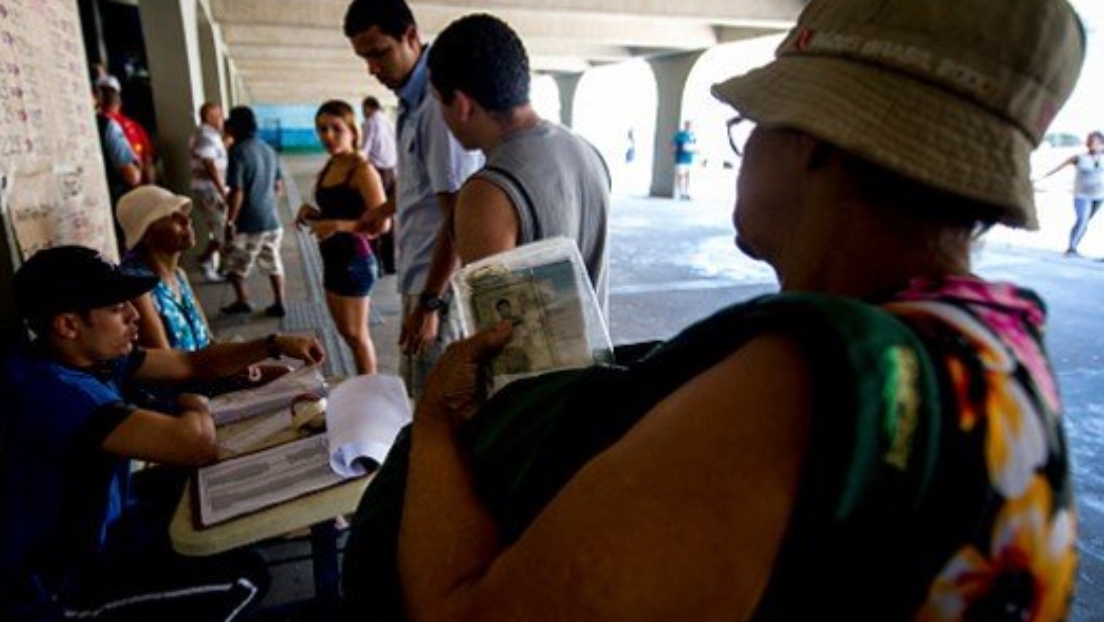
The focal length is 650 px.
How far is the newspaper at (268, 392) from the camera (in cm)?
191.9
